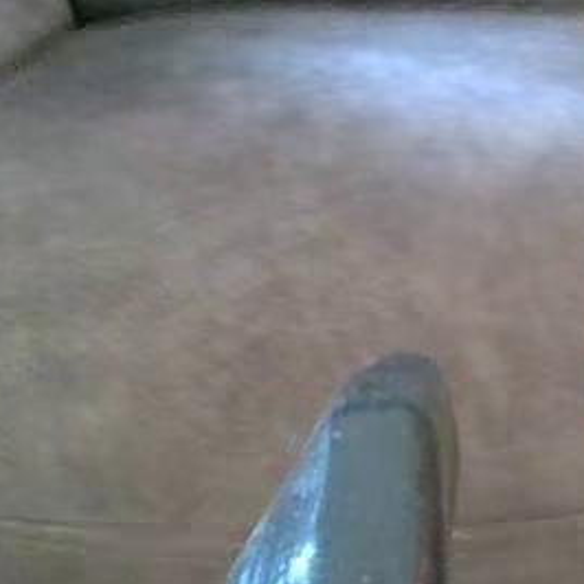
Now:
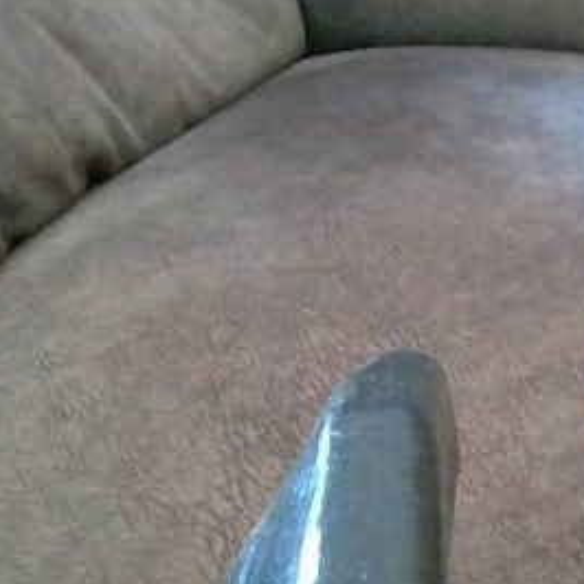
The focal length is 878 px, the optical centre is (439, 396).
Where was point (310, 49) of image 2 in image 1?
[76, 20]
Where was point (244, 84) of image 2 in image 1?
[10, 60]
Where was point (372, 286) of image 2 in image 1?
[101, 200]
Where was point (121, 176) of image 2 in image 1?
out of view
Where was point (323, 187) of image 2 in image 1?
[66, 133]
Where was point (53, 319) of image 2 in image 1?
out of view
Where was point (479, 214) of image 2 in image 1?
[190, 139]
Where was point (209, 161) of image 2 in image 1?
out of view
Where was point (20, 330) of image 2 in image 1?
out of view
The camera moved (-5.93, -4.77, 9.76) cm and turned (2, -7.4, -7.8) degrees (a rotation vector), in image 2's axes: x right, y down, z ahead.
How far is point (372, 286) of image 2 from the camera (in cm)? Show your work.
Match in image 1: (101, 200)
Lens distortion: small
With the camera's turn undone = (101, 200) rotated by (-2, 7.4, 7.8) degrees = (253, 204)
Parallax in x = 253 − 372 = -119 px
Pixels from centre = 253 − 439 = -186 px
Depth = (focal length × move right − pixels from centre × move ahead) ÷ parallax = (878 × (-5.93) − (-186) × 9.76) ÷ (-119) = (-5206.54 − (-1815.36)) ÷ (-119) = -3391.18 ÷ (-119) = 28.5 cm
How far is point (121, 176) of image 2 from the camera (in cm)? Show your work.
Match in image 1: out of view, so can't triangulate
Depth ≈ 35.6 cm
